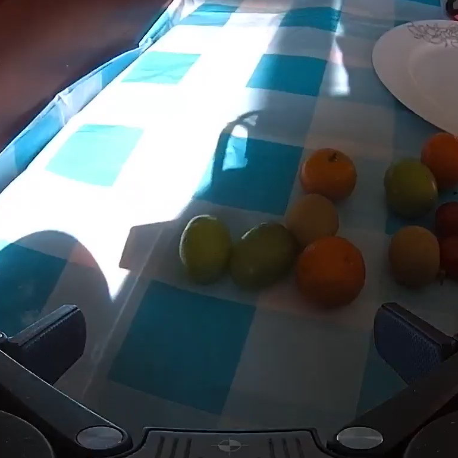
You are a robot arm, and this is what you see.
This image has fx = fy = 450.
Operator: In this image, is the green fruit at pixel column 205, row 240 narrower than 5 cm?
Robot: Yes.
